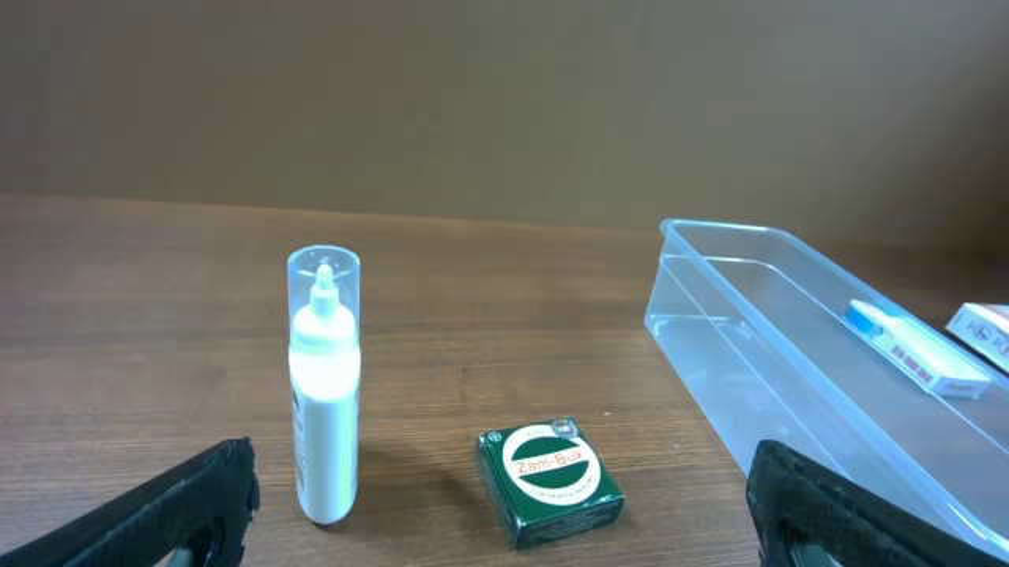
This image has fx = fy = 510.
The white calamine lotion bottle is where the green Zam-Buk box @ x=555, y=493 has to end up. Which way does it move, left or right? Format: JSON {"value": "left"}
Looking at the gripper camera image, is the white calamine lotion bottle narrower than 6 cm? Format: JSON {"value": true}
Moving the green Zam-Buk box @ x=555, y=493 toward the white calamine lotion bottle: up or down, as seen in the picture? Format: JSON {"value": "up"}
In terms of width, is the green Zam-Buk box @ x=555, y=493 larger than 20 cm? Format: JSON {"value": false}
